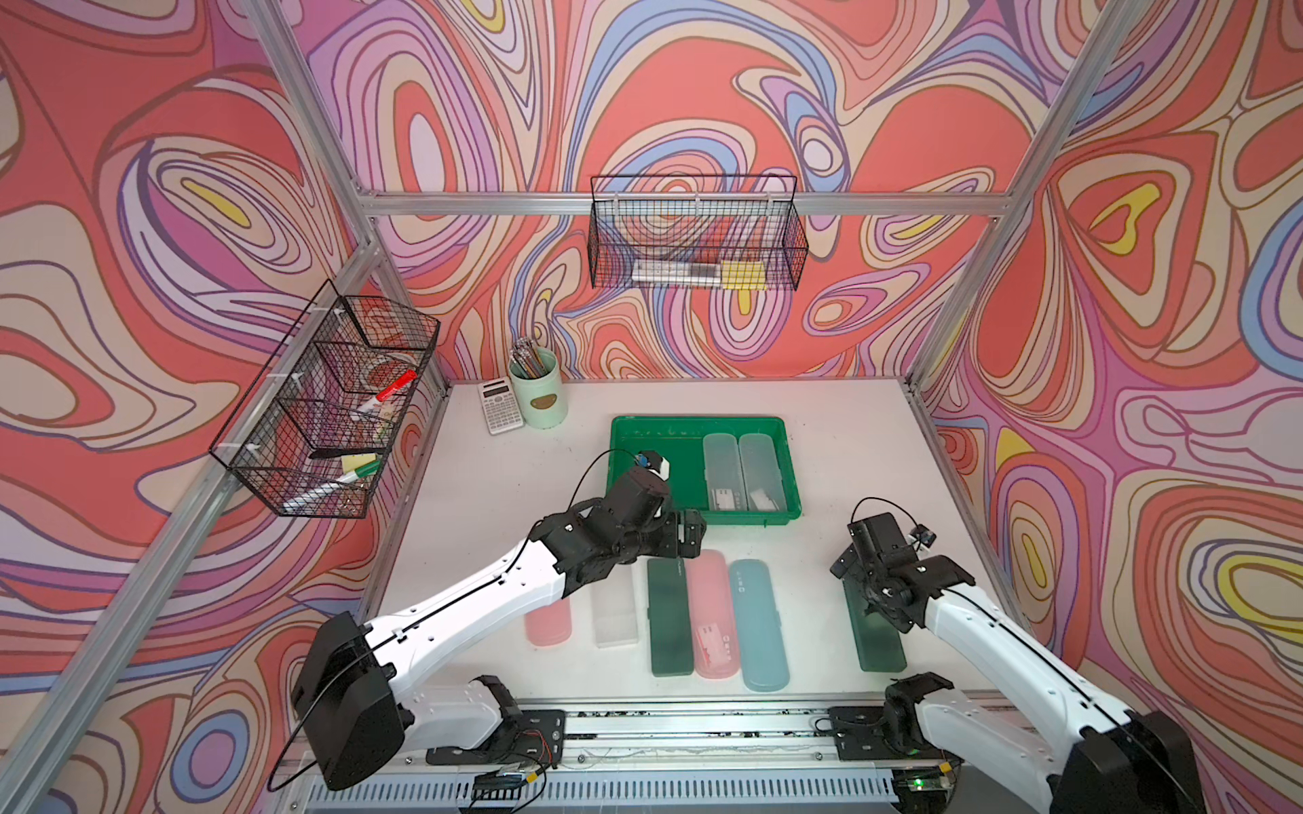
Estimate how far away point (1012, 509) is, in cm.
94.5
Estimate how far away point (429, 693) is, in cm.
53.7
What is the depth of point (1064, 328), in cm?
81.4
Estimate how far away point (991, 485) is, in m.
1.001
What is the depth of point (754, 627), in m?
0.842
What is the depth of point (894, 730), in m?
0.672
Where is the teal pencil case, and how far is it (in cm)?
(763, 654), 82.2 cm
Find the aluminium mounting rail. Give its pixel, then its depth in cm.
(767, 734), 76.3 cm
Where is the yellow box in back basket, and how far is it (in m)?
(752, 275), 0.938 m
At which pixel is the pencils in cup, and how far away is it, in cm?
(524, 355), 103.9 cm
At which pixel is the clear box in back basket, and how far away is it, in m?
(669, 273), 0.835 m
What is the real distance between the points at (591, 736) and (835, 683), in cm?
39.9
